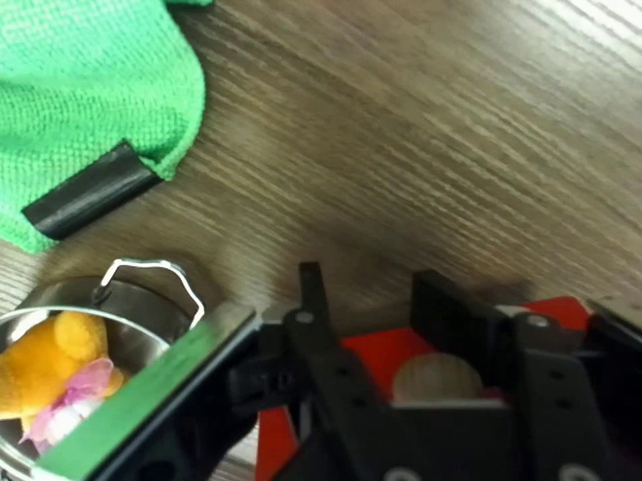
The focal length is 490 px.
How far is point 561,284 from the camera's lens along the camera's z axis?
0.201 meters

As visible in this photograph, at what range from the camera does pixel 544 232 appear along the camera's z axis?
0.190 m

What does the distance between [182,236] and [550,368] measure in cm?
13.6

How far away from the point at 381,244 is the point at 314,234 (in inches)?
1.03

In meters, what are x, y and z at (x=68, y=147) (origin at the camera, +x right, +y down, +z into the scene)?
(-0.085, -0.031, 0.161)

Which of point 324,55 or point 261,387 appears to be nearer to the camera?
point 261,387

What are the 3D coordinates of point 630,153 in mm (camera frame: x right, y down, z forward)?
(107, -30, 177)

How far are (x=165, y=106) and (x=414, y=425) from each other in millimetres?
128

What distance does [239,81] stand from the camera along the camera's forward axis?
0.164 metres

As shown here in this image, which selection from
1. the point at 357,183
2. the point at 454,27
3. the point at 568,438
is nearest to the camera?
the point at 568,438

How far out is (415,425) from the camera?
0.091 m

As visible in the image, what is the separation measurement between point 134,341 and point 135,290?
2.7cm

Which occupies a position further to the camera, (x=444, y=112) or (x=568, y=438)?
(x=444, y=112)

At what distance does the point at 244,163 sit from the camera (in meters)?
0.176

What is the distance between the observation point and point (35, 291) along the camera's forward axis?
0.636ft

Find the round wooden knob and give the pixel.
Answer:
[438,381]

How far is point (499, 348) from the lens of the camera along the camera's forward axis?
0.472 ft

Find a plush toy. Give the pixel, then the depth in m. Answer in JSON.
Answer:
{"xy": [37, 367], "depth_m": 0.176}

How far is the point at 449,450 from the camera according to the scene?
8.6 cm
